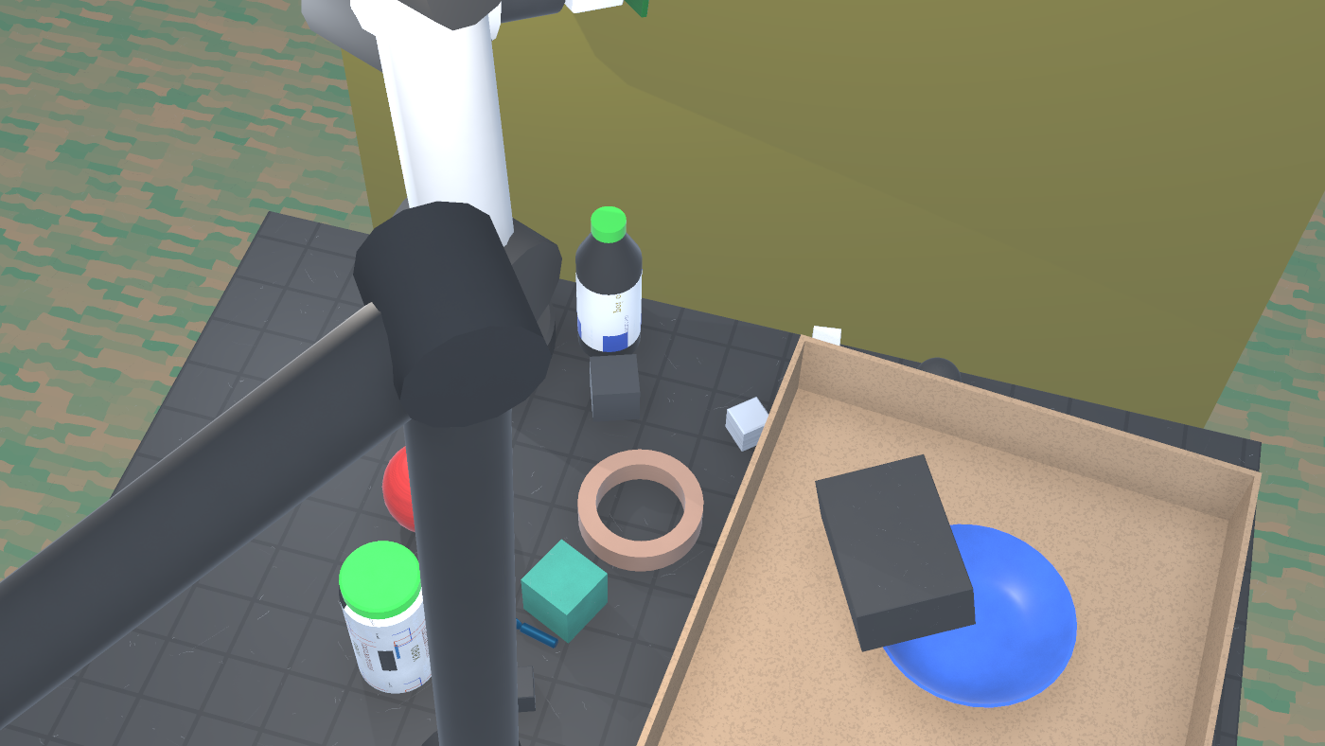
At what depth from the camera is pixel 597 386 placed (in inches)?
57.73

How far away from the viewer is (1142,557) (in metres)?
1.423

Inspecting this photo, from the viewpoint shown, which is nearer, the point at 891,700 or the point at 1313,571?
the point at 891,700

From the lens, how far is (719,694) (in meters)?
1.341

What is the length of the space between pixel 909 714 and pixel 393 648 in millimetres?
411

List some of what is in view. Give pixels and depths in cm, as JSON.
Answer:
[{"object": "bowl", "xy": [1004, 630], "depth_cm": 137.5}, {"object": "bottle", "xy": [609, 287], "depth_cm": 144.5}]

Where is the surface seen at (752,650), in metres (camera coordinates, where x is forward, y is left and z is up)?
(1.364, -0.073, -0.226)

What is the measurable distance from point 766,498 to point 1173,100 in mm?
511

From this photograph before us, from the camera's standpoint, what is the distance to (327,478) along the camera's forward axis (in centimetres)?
70.0

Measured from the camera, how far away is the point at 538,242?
141.1 centimetres

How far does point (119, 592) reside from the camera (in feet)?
2.242

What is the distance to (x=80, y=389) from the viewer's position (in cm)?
229.3

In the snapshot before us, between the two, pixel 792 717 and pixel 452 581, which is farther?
pixel 792 717

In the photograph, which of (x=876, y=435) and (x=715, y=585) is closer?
(x=715, y=585)

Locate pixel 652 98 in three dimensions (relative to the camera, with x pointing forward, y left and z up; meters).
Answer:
(1.678, 0.010, 0.274)

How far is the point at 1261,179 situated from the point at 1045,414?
0.335 metres

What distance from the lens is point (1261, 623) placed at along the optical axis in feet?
6.966

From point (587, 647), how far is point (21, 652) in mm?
721
